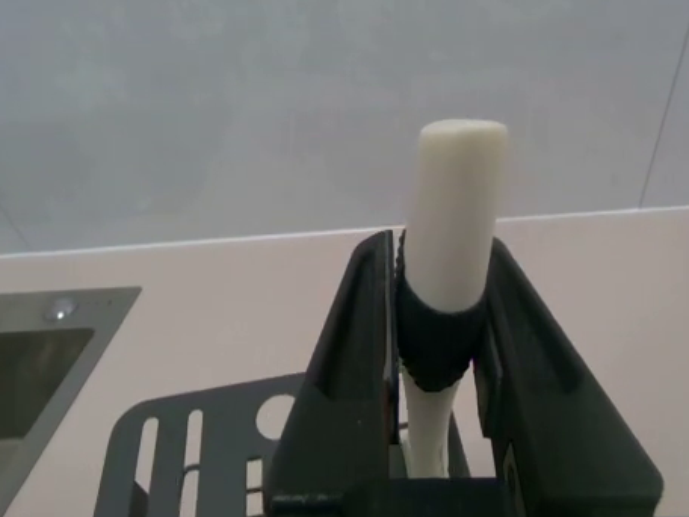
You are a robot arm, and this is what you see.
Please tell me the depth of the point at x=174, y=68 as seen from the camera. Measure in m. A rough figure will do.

0.49 metres

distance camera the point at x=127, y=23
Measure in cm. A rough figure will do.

46 centimetres

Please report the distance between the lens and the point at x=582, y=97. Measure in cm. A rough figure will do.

48 centimetres

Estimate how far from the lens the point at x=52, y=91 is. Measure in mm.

507 millimetres

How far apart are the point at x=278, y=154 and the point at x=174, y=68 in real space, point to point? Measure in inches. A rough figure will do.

5 inches

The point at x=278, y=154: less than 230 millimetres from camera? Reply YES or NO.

NO

